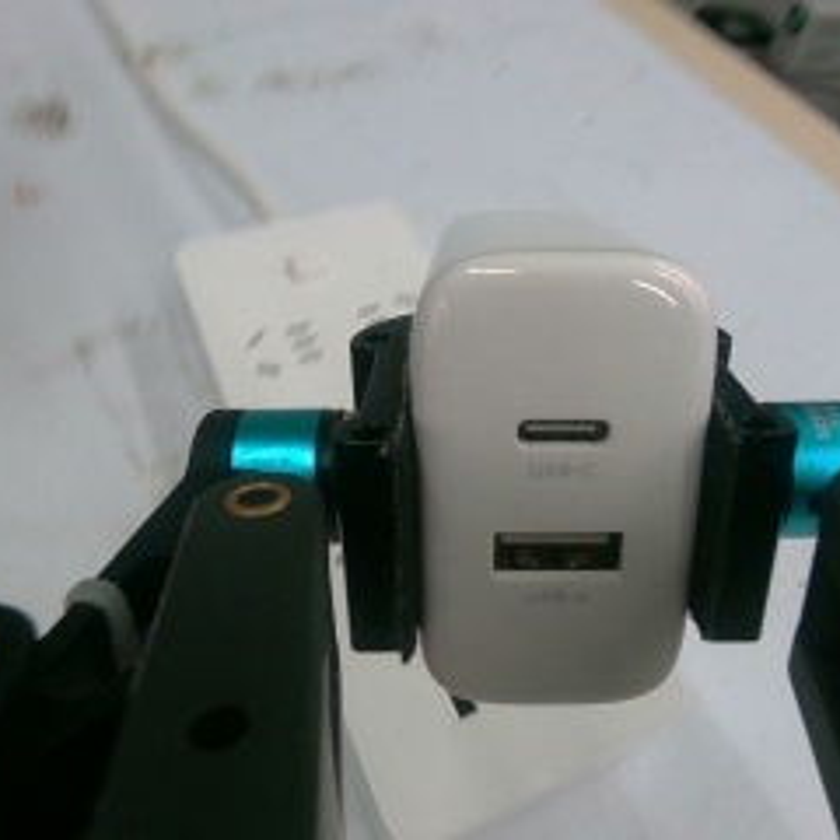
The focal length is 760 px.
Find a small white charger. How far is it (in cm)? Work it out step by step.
Position in the image: (561, 523)
Edges: (421, 456), (701, 456)
Size in the image = 701 - 421 = 280 px
Actual size ≈ 3.1 cm
Depth = focal length * actual size / size in the image = 760 * 3.1 / 280 = 8.4 cm
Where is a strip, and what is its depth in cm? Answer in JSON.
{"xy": [285, 302], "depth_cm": 26.4}
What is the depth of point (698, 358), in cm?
8.0
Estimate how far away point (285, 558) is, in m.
0.065
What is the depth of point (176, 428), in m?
0.263
